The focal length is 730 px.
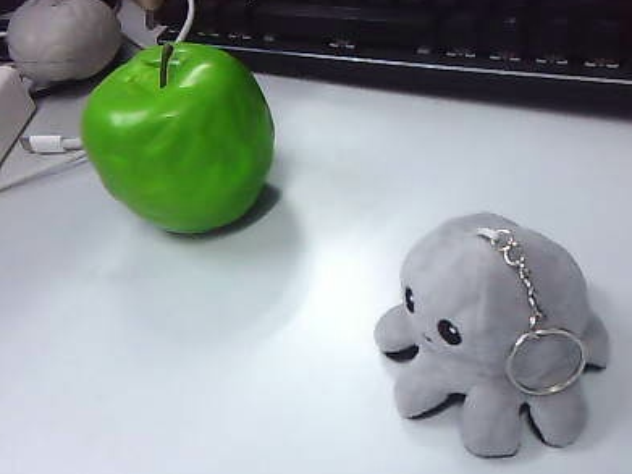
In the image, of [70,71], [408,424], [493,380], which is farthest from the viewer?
[70,71]

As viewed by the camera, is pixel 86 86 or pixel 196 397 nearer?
pixel 196 397

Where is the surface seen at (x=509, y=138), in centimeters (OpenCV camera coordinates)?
(9.6, -4.9, 35.9)

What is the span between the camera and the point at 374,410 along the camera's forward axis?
259 millimetres

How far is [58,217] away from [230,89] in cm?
12.9

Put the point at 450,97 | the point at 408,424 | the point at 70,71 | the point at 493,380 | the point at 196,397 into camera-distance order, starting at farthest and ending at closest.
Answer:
the point at 70,71 → the point at 450,97 → the point at 196,397 → the point at 408,424 → the point at 493,380

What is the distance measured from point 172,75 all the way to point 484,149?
14.8 cm

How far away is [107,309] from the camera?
33.0 cm

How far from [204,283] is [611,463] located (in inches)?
7.29

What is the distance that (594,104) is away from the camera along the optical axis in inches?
14.33

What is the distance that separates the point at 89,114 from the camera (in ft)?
1.066

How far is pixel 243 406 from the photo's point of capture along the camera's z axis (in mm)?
274

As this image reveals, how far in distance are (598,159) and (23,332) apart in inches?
10.54

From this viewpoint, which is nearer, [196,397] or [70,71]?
[196,397]

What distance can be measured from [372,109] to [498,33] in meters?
0.079

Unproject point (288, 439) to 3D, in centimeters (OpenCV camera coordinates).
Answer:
(-1.0, 7.1, 25.8)

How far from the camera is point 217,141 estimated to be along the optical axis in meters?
0.315

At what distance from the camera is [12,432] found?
0.290m

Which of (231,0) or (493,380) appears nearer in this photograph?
(493,380)

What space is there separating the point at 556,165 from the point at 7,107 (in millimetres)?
308

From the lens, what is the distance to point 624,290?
0.895 feet

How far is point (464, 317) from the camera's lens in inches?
8.77

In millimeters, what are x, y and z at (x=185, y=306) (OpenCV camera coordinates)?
(-56, 30, 321)
